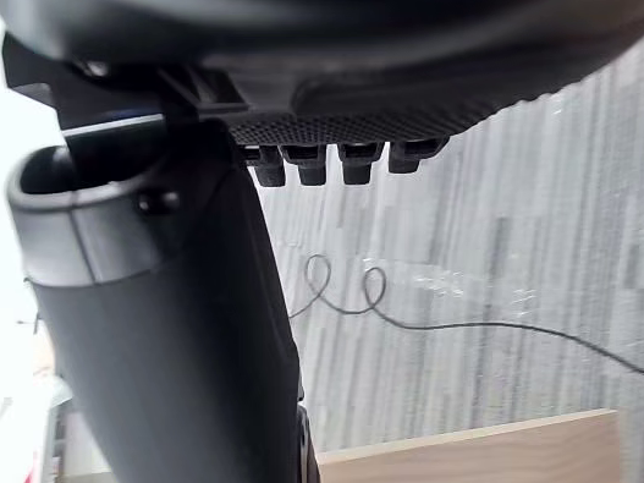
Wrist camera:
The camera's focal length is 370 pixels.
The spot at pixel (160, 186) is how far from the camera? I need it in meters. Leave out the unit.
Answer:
0.048
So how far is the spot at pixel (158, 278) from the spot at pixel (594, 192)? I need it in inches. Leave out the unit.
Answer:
32.1
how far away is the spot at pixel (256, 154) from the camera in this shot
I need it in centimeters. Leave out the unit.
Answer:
9.4
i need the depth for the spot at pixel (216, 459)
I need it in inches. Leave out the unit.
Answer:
2.5
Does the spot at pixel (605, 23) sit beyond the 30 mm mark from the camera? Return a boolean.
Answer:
true
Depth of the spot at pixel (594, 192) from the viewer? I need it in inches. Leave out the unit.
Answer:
26.5
